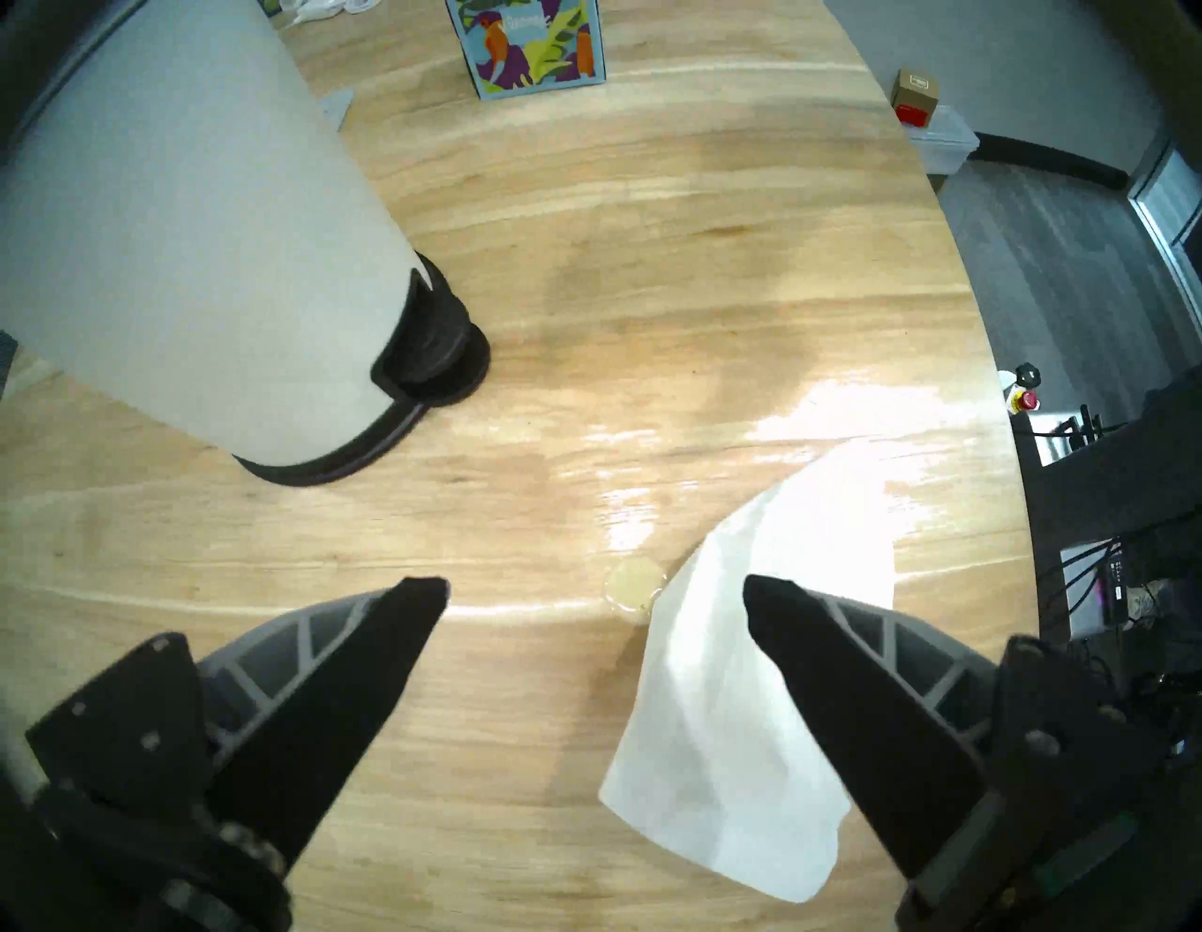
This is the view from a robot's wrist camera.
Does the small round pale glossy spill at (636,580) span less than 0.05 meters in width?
yep

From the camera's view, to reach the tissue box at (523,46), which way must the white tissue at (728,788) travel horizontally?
left

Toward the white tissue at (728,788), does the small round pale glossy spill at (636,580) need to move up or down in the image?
down

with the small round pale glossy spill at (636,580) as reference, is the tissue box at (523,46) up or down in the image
up

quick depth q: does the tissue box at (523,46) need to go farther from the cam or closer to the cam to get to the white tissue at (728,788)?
closer

